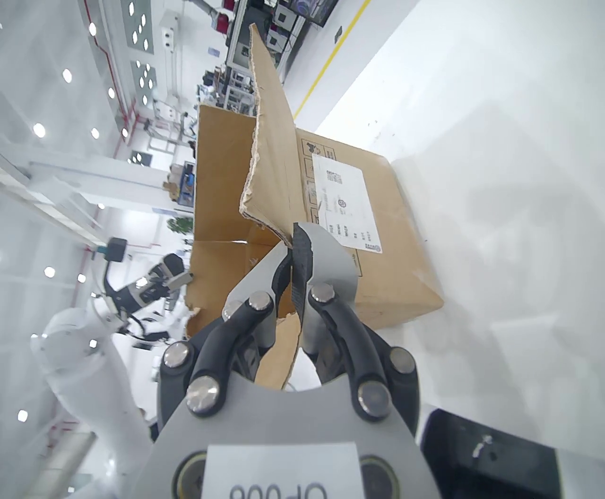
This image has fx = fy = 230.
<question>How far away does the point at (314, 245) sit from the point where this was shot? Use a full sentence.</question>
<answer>The depth of the point at (314, 245) is 10.5 cm.</answer>
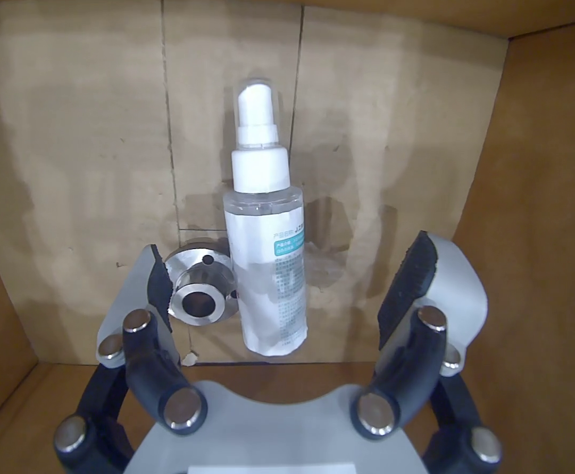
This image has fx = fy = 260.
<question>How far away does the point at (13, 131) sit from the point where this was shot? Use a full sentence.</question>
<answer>The depth of the point at (13, 131) is 11.6 cm.</answer>
